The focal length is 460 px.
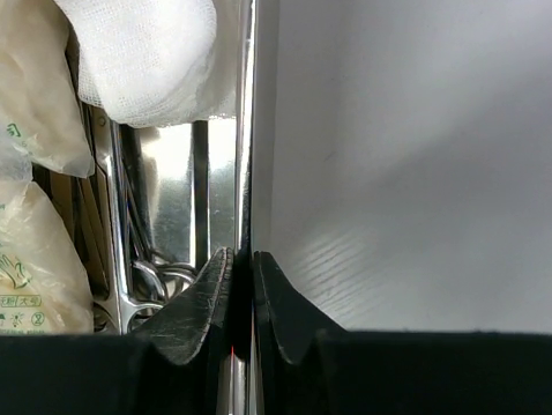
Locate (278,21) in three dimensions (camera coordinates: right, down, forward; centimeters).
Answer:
(0.1, -7.8, 18.9)

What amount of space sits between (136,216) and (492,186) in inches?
5.69

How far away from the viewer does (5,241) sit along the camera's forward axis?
0.478ft

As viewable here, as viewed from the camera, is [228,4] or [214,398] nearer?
[214,398]

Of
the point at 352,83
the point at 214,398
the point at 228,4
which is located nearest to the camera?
the point at 214,398

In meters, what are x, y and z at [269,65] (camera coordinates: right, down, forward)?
(-0.003, -0.059, 0.188)

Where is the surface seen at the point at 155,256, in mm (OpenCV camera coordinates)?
(-49, 20, 182)

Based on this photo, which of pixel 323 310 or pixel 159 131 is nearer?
pixel 159 131

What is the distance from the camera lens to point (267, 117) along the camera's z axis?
0.192 meters

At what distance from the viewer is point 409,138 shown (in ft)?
0.630

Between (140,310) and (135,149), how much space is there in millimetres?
65

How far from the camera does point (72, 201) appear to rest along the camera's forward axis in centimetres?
17.4

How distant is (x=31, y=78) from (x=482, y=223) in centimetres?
17.9

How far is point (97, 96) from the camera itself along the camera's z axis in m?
0.139

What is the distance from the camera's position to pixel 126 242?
0.177m

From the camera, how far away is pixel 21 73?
0.135m

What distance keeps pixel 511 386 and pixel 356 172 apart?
0.555ft

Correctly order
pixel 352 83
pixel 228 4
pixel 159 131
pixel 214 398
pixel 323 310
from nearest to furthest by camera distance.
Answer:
pixel 214 398
pixel 228 4
pixel 159 131
pixel 352 83
pixel 323 310

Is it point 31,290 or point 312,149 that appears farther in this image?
point 312,149

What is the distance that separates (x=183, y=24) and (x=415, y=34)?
0.100 meters

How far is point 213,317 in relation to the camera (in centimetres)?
8.8

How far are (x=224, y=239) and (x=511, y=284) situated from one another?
12.3 centimetres

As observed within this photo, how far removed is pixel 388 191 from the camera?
198 mm
